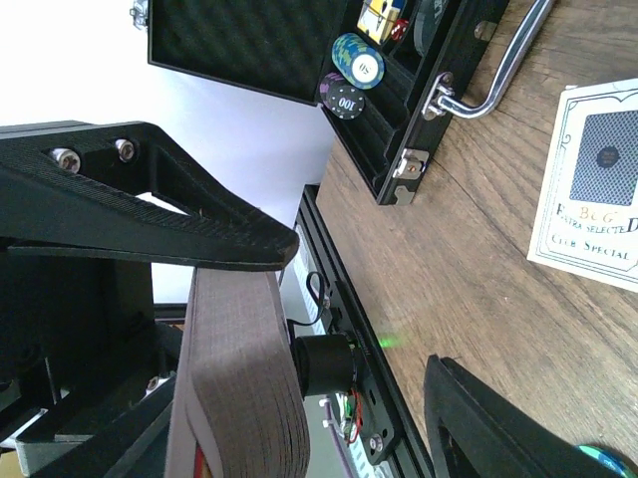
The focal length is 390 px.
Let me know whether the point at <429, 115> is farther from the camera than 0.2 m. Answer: Yes.
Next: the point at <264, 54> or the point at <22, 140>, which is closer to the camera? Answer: The point at <22, 140>.
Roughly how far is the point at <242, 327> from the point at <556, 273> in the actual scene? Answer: ~0.202 m.
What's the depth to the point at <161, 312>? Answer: ~0.646 m.
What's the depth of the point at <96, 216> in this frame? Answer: ~0.090 m.
